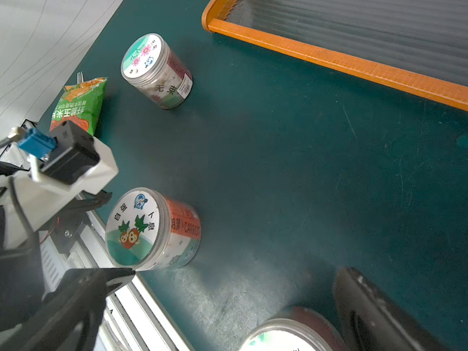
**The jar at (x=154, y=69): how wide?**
7.8 cm

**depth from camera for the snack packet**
49.2 cm

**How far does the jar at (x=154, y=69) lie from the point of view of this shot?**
36.4 cm

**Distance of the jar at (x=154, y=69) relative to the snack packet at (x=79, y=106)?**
22.7 cm

